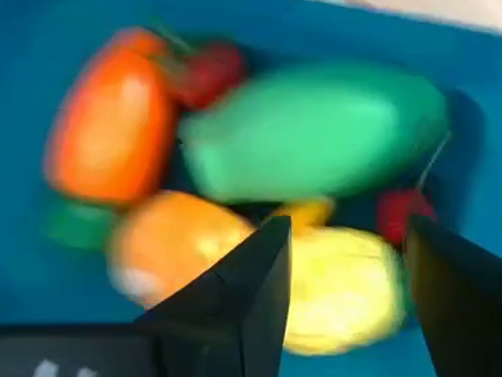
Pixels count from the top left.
**Question:** If the orange carrot seen at (x=113, y=124) and the yellow lemon seen at (x=336, y=293) were packed in a box in reverse order from how the photo shows them, which side would the orange carrot seen at (x=113, y=124) be on, right or left?
**Answer:** right

**Question:** If a tag for the gripper must sit beside it facing the orange carrot seen at (x=113, y=124), should it go on the gripper's right or left side?
**Answer:** left

